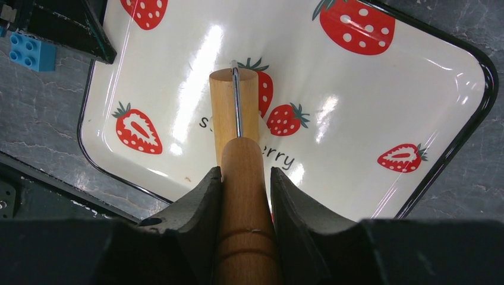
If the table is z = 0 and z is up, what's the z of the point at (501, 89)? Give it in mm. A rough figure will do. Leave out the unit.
0

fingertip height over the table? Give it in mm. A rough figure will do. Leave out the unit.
126

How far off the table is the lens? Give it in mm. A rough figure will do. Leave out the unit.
261

